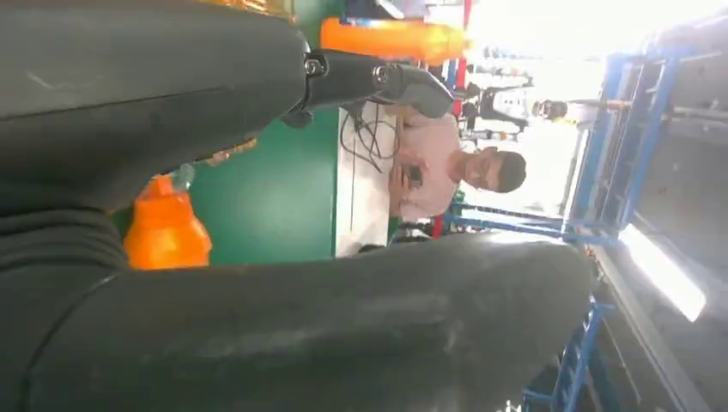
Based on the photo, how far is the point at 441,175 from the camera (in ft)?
5.248

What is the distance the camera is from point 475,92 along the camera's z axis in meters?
3.373
